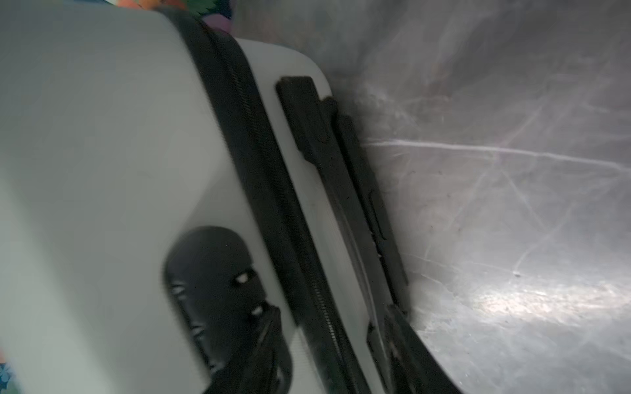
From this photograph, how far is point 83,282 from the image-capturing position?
0.231 feet

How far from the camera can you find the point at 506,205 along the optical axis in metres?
0.14

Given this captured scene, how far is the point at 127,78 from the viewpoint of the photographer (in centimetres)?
8.6

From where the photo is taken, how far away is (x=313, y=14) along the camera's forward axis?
0.20 metres

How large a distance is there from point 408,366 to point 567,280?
13.0 centimetres

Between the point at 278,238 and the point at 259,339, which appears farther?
the point at 278,238

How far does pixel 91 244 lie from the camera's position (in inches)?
2.86

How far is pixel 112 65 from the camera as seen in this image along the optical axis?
0.08 meters

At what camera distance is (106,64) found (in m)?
0.08

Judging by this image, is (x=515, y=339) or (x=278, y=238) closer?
(x=278, y=238)

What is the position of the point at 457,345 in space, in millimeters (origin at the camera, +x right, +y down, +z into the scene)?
(113, 127, 193)

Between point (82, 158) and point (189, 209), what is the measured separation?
3.5cm

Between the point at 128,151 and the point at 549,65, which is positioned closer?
the point at 128,151

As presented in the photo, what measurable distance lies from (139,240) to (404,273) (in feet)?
0.62

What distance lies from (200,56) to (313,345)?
0.15 metres

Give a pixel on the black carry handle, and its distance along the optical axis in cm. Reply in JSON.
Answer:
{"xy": [348, 185], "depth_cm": 14.8}

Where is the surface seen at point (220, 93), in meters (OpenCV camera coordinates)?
(-0.053, -0.045, 0.108)

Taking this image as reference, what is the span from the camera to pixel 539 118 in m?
0.12
